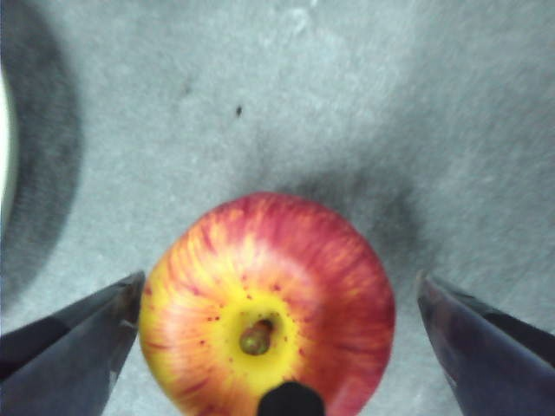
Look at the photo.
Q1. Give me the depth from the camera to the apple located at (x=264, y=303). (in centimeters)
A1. It's roughly 9.6 centimeters from the lens.

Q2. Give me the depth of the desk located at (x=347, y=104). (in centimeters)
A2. It's roughly 16.2 centimeters from the lens.

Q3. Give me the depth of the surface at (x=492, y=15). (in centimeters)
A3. It's roughly 16.0 centimeters from the lens.

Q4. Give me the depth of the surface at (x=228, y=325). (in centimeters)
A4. It's roughly 9.6 centimeters from the lens.

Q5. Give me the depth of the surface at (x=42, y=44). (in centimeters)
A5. It's roughly 17.8 centimeters from the lens.

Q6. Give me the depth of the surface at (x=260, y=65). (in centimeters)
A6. It's roughly 16.7 centimeters from the lens.

